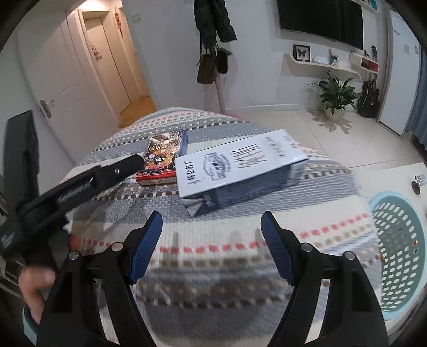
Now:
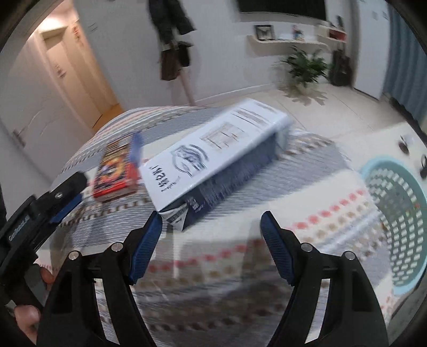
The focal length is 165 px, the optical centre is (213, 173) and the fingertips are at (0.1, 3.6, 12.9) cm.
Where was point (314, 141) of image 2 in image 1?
[332, 167]
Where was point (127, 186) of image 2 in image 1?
[175, 176]
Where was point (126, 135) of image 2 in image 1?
[174, 131]
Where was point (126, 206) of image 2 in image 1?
[168, 194]
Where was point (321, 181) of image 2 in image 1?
[332, 201]
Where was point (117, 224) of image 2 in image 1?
[156, 207]
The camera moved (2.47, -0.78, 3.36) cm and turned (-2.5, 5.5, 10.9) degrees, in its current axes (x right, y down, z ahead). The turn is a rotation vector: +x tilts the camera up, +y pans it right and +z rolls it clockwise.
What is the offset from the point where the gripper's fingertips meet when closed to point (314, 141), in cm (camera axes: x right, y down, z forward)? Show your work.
In image 1: (332, 167)
Lens distortion: too large to triangulate
Depth by eye ≈ 16.0 cm
Right of the camera ≈ 11.7 cm
Down from the camera ≈ -3.7 cm
From the fingertips = (right, down, depth) - fingertips = (11.7, -3.7, 16.0) - (0.1, 3.6, 12.9) = (11.6, -7.3, 3.1) cm
Would the fingertips close on that exact spot? no
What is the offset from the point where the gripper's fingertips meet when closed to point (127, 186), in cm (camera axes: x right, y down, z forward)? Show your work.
In image 1: (175, 176)
Lens distortion: too large to triangulate
Depth by eye ≈ 15.4 cm
Right of the camera ≈ -8.9 cm
Down from the camera ≈ 1.3 cm
From the fingertips = (right, down, depth) - fingertips = (-8.9, 1.3, 15.4) - (0.1, 3.6, 12.9) = (-9.0, -2.3, 2.5) cm
Would the fingertips close on that exact spot? no
